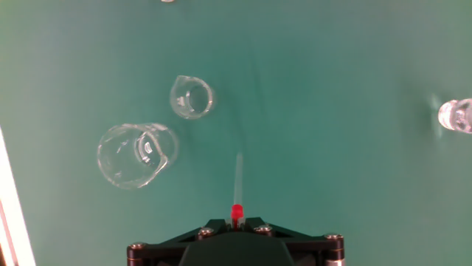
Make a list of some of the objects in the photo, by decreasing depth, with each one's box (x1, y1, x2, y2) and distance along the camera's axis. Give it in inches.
1. clear glass beaker: [97, 123, 178, 189]; 22.1 in
2. clear glass beaker: [170, 75, 215, 119]; 21.4 in

